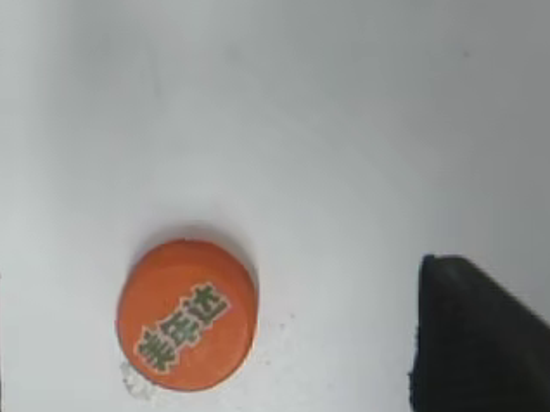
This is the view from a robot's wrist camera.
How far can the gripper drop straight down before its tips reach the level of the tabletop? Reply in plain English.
I'd estimate 0.055 metres.
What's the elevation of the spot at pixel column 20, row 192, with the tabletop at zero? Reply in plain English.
Its height is 0.000 metres.
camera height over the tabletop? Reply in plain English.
The camera is at 0.167 metres.
